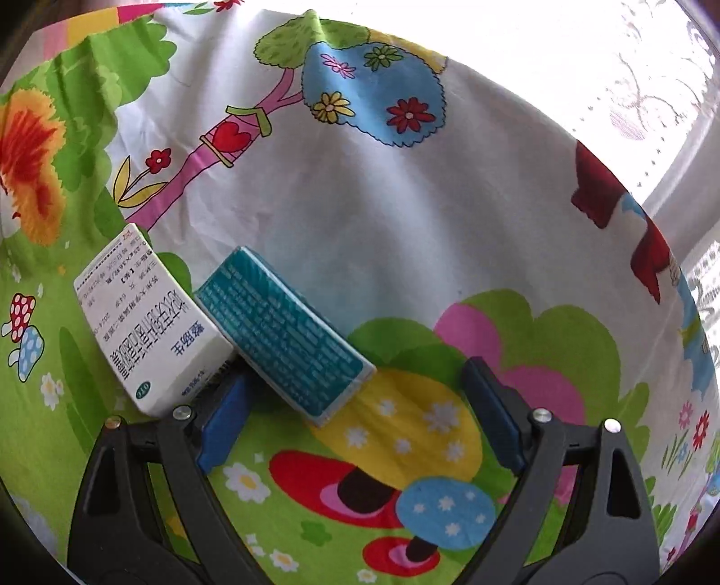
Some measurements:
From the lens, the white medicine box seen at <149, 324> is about 75 millimeters away.
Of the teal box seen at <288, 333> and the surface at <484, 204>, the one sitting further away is the surface at <484, 204>.
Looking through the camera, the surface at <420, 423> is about 107 millimeters away.
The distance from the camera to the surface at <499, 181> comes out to 116 millimeters.
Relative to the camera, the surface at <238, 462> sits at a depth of 91 millimeters.
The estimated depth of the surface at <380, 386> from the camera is 111 millimeters.
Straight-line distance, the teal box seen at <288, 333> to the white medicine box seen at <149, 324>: 53 millimeters.
